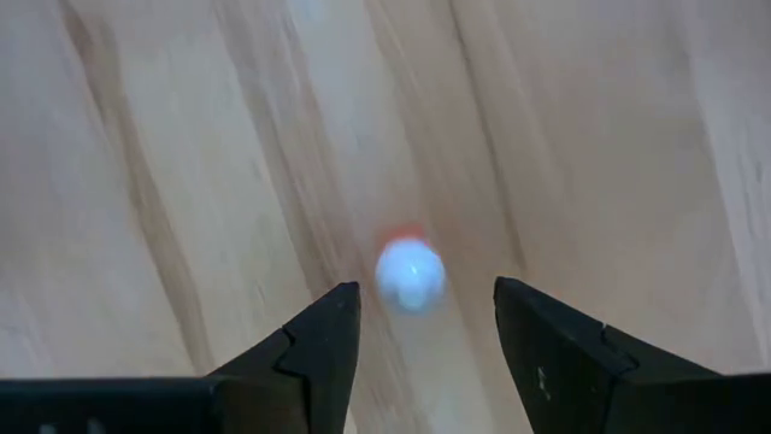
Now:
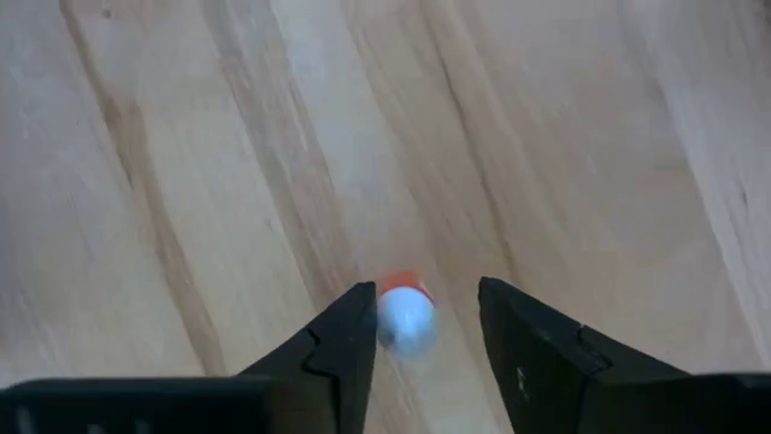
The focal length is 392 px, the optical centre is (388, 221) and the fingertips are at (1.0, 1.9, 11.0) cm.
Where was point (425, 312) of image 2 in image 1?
[432, 268]
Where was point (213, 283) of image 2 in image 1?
[193, 232]
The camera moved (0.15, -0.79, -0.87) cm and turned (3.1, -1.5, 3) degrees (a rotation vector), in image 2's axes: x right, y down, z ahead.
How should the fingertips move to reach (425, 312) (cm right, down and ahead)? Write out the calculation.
Match in image 1: (432, 268)
Lens distortion: small
Without the rotation = (432, 268) rotated by (-3.1, 1.5, -3) degrees = (446, 287)
Disparity in y = 287 - 312 = -25 px
Pixels from centre = 287 - 221 = 66 px
Depth = (focal length * move down - pixels from centre * move ahead) / disparity = (392 * (-0.79) - 66 * (-0.87)) / (-25) = (-309.68 - (-57.42)) / (-25) = -252.26 / (-25) = 10.1 cm
Right of the camera = (x - centre x) * depth / focal length = (425 - 388) * 10.1 / 392 = 1.0 cm
Down from the camera = (y - centre y) * depth / focal length = (312 - 221) * 10.1 / 392 = 2.3 cm
From the fingertips = (right, down, depth) - fingertips = (1.0, 2.3, 10.1) - (1.0, 1.9, 11.0) = (0.0, 0.4, -0.9) cm
Between the fingers? yes
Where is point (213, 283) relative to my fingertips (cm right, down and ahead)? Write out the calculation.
Match in image 1: (193, 232)
Lens distortion: small
Without the rotation = (193, 232) rotated by (-3.1, 1.5, -3) degrees = (206, 263)
Disparity in y = 263 - 283 = -20 px
Pixels from centre = 263 - 221 = 42 px
Depth = (focal length * move down - pixels from centre * move ahead) / disparity = (392 * (-0.79) - 42 * (-0.87)) / (-20) = (-309.68 - (-36.54)) / (-20) = -273.14 / (-20) = 13.7 cm
Right of the camera = (x - centre x) * depth / focal length = (213 - 388) * 13.7 / 392 = -6.1 cm
Down from the camera = (y - centre y) * depth / focal length = (283 - 221) * 13.7 / 392 = 2.2 cm
From the fingertips = (right, down, depth) - fingertips = (-6.1, 2.2, 13.7) - (1.0, 1.9, 11.0) = (-7.1, 0.3, 2.7) cm
Between the fingers? no
